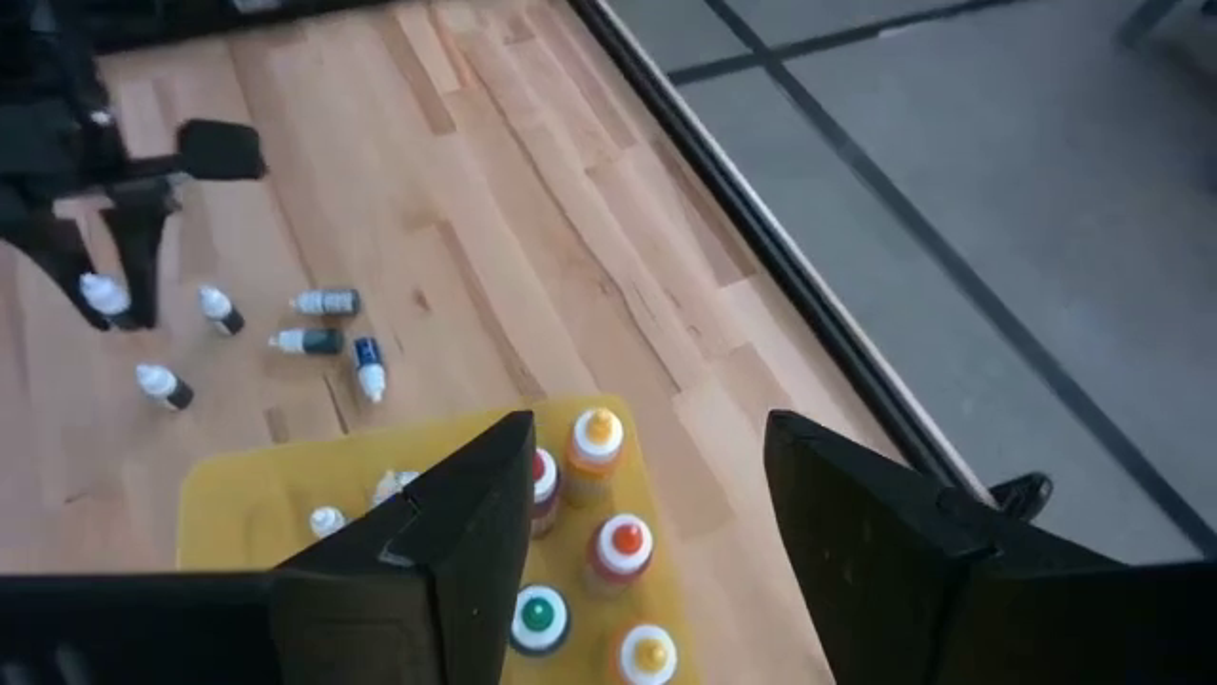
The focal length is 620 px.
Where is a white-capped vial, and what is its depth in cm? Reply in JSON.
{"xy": [331, 301], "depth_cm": 45.3}
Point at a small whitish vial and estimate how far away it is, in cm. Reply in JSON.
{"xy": [103, 293], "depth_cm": 34.6}
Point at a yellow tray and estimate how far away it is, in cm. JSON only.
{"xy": [263, 514], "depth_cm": 39.2}
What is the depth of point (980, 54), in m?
2.222
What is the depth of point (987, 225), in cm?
180.9
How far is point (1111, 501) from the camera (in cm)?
142.5
